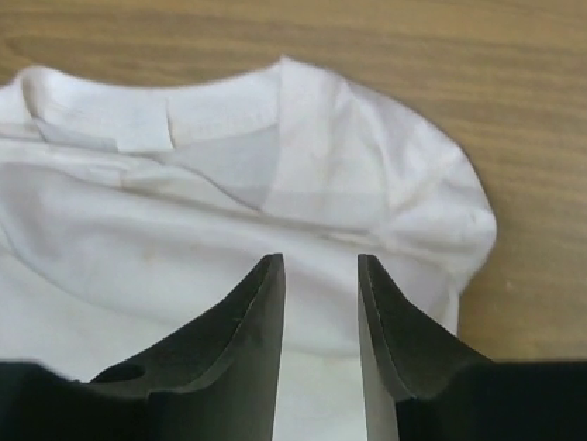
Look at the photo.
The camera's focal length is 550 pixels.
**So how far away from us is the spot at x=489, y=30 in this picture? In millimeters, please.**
229

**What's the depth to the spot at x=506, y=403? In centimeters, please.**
3.2

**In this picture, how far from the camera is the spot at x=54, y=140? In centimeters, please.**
30.1

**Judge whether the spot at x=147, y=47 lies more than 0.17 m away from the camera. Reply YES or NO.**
YES

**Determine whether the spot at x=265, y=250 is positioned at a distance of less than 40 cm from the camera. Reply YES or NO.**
YES

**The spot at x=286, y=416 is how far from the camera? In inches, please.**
9.4

